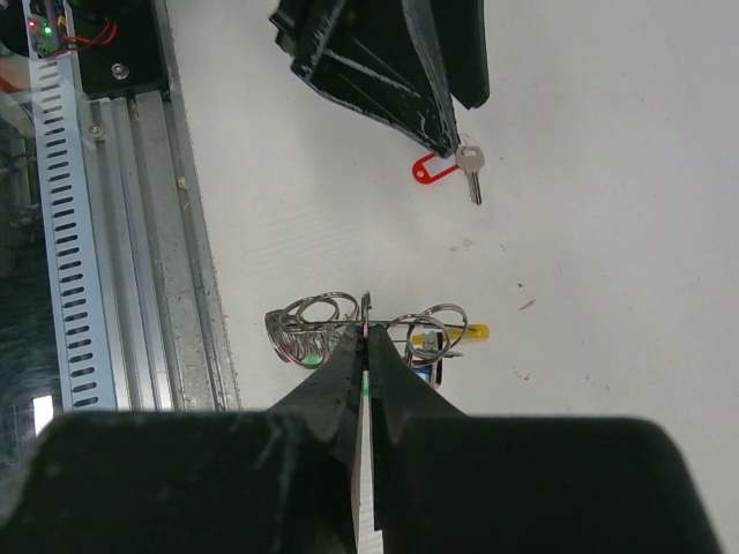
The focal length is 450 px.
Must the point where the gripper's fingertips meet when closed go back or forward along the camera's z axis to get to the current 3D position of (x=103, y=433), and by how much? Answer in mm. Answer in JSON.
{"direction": "back", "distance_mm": 117}

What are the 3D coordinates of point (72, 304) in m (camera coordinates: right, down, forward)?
(-0.233, 0.019, 0.347)

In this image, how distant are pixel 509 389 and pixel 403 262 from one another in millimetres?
126

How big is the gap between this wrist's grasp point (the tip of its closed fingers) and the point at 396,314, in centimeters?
20.1

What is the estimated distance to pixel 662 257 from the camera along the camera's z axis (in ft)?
1.196

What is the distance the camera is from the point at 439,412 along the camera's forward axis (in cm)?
7.8

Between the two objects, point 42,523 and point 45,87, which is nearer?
point 42,523

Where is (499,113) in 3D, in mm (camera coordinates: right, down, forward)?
(112, -146, 391)

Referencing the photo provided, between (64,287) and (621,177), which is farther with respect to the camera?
(621,177)

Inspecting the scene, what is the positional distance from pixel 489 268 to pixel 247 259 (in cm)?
19.2

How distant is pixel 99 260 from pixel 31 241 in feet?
0.194

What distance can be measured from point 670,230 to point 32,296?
0.517m

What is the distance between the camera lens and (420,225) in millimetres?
366

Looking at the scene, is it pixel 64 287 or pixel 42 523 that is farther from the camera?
pixel 64 287

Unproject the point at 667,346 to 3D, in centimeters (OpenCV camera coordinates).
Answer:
(23.2, 5.2, 34.8)

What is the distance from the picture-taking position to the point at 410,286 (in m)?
0.354

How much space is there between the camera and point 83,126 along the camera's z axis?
0.382 meters

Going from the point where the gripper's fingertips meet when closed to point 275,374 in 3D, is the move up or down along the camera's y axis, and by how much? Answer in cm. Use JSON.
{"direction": "down", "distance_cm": 5.3}

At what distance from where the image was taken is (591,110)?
0.394 meters

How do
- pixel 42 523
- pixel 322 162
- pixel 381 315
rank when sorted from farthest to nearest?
pixel 322 162
pixel 381 315
pixel 42 523

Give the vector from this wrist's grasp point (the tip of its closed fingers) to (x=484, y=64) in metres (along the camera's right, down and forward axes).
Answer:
(0.060, -0.129, 0.080)

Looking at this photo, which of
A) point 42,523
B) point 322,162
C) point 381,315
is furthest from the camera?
point 322,162

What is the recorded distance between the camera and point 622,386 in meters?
0.341

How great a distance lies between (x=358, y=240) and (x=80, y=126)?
0.260 m

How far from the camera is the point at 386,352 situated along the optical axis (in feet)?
0.374

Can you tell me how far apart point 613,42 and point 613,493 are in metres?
0.493

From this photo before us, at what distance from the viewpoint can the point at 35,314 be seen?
345mm
